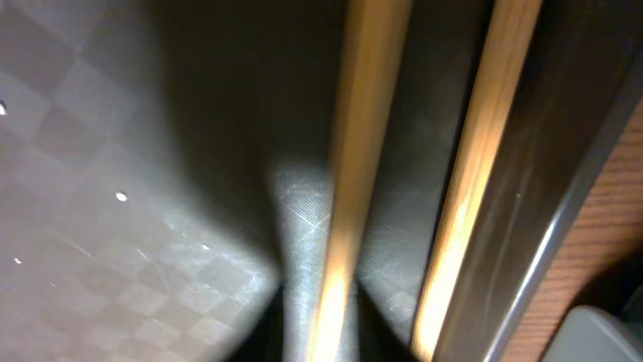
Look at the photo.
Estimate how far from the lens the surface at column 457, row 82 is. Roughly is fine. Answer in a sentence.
The surface at column 457, row 82 lies at roughly 7 cm from the camera.
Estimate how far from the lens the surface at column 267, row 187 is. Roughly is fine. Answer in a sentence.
The surface at column 267, row 187 lies at roughly 8 cm from the camera.
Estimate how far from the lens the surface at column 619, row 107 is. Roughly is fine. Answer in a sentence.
The surface at column 619, row 107 lies at roughly 7 cm from the camera.
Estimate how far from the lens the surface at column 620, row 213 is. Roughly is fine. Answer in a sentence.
The surface at column 620, row 213 lies at roughly 9 cm from the camera.
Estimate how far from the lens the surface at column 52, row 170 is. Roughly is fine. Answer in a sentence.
The surface at column 52, row 170 lies at roughly 8 cm from the camera.
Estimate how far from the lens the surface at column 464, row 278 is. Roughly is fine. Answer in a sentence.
The surface at column 464, row 278 lies at roughly 10 cm from the camera.
